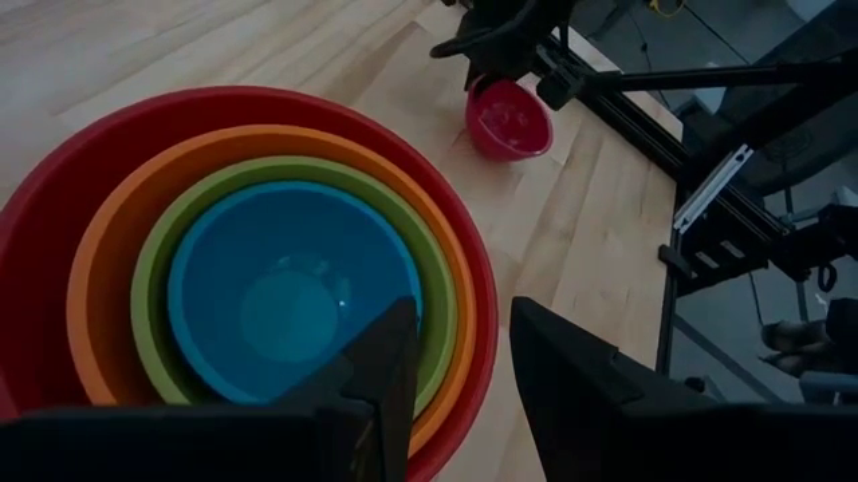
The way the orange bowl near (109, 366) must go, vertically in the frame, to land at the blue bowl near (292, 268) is up.
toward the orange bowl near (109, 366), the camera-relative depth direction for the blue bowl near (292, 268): closer
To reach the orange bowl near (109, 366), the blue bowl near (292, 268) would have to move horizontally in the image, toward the left.
